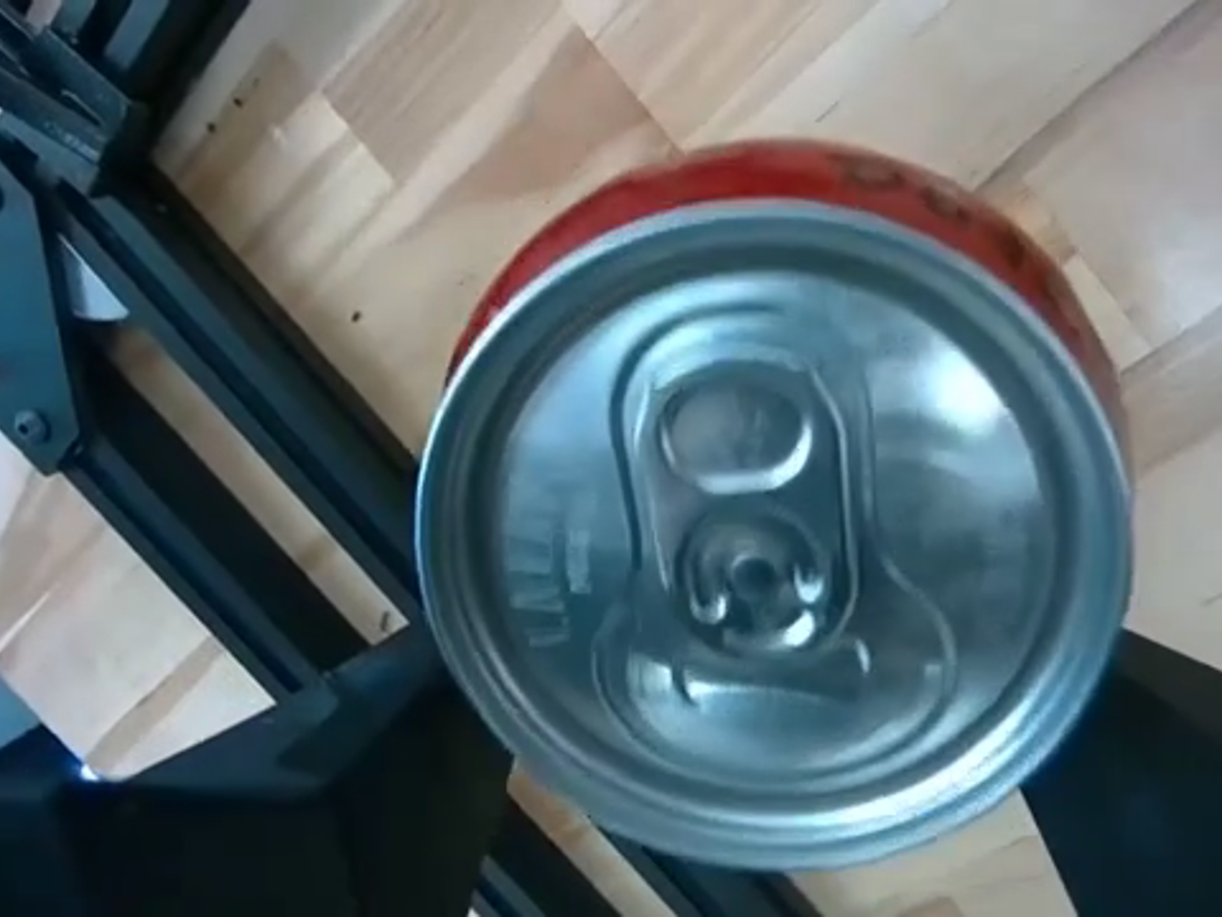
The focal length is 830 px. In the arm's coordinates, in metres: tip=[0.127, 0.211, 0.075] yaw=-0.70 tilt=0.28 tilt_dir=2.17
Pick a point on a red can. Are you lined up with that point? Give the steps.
Red can: at (777, 485)
Spot straight below the gripper: (755, 609)
Gap right in the image ~ 0.008 m
Gap up in the image ~ 0.029 m
Image right, in the arm's axes = (cos(yaw), sin(yaw)) = (cos(-0.70), sin(-0.70)) = (0.765, -0.644)
Image up, in the arm's axes = (-sin(yaw), cos(yaw)) = (0.644, 0.765)
Move = gap right * image right + gap up * image up = 0.008 * (0.765, -0.644) + 0.029 * (0.644, 0.765) = (0.025, 0.017) m
Goal = tip + move = (0.127, 0.211) + (0.025, 0.017) = (0.152, 0.228) m
Length of the move = sqrt(0.025**2 + 0.017**2) = 0.030 m
Lined up (within 0.02 m)? 0.030 >= 0.02, so no
